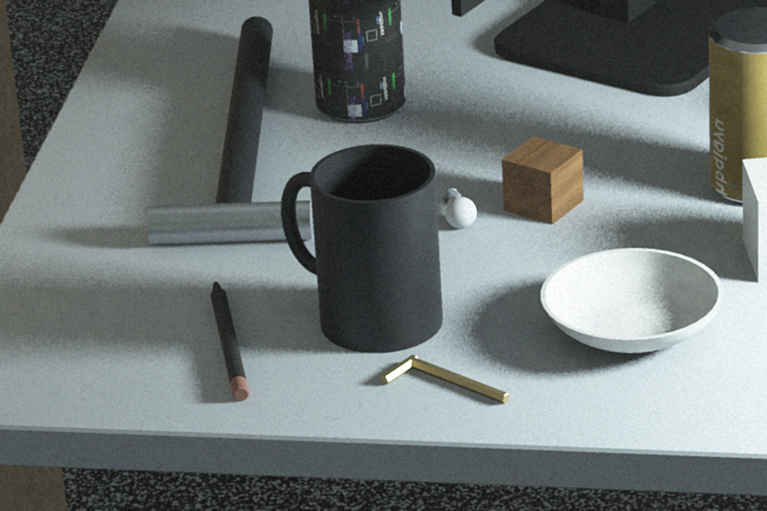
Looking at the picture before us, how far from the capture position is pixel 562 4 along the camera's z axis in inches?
97.54

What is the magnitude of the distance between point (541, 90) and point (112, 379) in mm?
477

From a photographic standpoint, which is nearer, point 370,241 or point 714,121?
point 370,241

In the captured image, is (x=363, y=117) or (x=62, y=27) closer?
(x=363, y=117)

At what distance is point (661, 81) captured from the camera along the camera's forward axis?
235.3 centimetres

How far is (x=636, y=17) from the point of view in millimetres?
2449

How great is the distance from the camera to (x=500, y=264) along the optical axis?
215.1 centimetres

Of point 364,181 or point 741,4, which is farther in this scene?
point 741,4

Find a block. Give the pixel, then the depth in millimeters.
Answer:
(542,180), 2183 millimeters

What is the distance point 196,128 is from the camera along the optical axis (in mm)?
2350

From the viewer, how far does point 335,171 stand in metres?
2.071

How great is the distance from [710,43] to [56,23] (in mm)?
2527

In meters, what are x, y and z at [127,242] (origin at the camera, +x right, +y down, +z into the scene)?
(-0.174, -0.009, 2.205)

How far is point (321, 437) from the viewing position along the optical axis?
77.82 inches

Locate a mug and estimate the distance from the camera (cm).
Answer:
(371, 246), 202.2 cm

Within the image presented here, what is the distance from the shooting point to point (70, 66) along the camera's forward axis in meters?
4.468

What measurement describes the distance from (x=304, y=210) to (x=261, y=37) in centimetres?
27.8

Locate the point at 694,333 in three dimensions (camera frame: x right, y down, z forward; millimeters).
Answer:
(195, 49, 2026)

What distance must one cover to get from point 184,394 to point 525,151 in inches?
12.74
